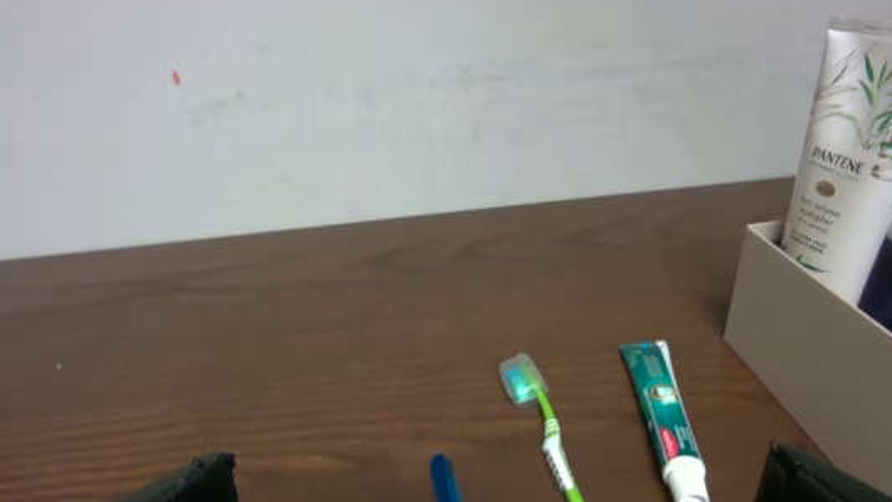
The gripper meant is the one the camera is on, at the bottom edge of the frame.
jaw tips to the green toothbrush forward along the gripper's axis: 228 mm.
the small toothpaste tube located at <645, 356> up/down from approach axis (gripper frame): Down: 133 mm.
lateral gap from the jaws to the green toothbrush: Right: 23 mm.
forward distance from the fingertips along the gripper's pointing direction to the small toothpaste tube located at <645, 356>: 238 mm.
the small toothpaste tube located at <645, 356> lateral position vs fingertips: Right: 105 mm.
